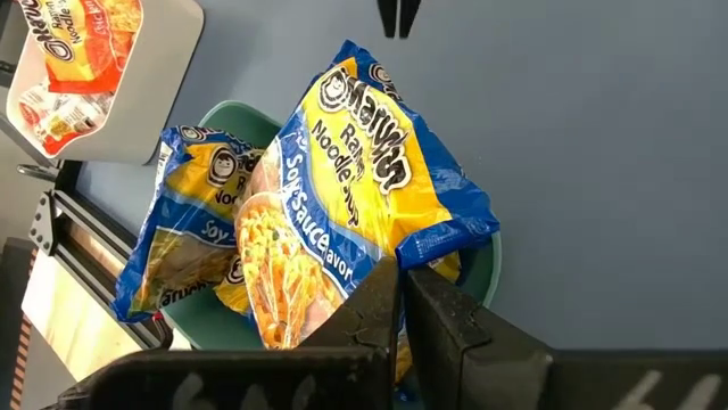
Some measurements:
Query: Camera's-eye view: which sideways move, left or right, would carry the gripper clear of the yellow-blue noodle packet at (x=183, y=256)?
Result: Right
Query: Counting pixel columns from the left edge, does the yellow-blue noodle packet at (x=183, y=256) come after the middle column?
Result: No
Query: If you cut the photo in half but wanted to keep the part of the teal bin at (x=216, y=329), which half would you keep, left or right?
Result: Left
